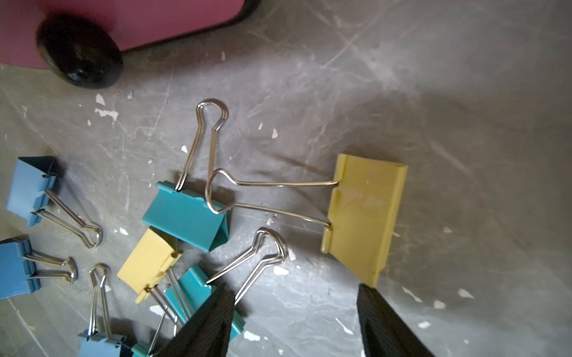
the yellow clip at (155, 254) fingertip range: 9.6cm
